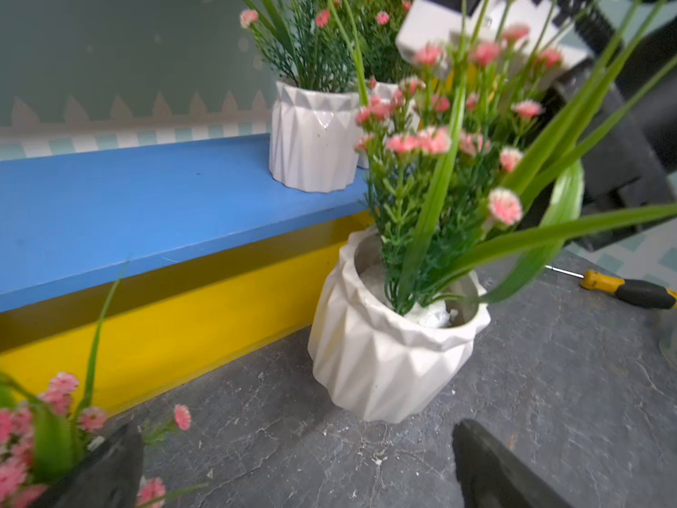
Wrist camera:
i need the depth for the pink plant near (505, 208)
~0.097 meters
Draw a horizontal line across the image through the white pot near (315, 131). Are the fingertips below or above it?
below
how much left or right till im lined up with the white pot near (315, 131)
0.016 meters right
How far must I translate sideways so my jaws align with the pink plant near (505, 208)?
0.065 meters right
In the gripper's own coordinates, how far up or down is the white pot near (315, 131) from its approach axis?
0.066 meters up
